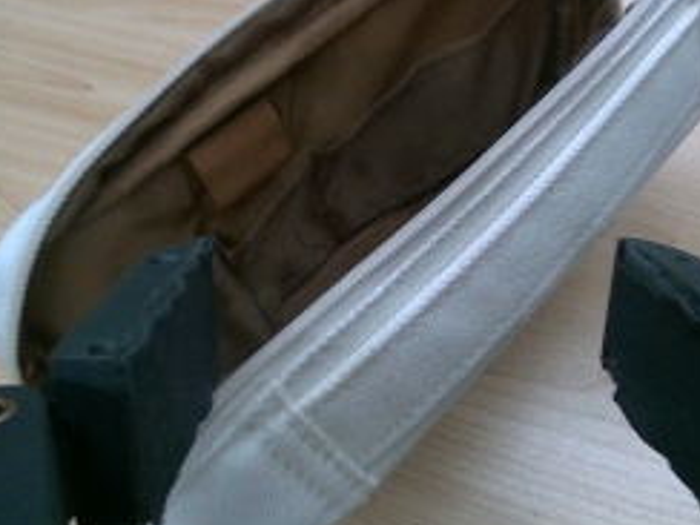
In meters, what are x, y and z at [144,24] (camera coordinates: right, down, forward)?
(-0.104, -0.121, 0.312)

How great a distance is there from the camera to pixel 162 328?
7.6 centimetres

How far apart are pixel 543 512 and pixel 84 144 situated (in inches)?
9.31

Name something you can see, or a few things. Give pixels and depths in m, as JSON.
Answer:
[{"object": "white pouch", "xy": [443, 285], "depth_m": 0.108}]

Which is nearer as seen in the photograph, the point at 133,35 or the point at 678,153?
the point at 678,153

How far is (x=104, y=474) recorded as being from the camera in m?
0.069

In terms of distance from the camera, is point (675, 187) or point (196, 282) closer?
point (196, 282)

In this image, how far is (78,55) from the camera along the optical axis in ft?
1.008

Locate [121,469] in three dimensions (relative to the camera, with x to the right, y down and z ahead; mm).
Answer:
(-25, 22, 69)

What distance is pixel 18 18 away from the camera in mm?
328

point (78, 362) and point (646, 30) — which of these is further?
point (646, 30)

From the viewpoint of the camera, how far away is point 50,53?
0.312m

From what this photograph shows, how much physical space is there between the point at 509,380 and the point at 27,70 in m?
0.272

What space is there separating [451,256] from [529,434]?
11.1 centimetres

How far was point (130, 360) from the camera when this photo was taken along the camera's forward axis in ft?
0.221

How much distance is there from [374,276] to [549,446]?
12.0 centimetres

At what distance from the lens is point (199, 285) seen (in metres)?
0.090

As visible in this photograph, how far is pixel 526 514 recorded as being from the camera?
0.612 ft
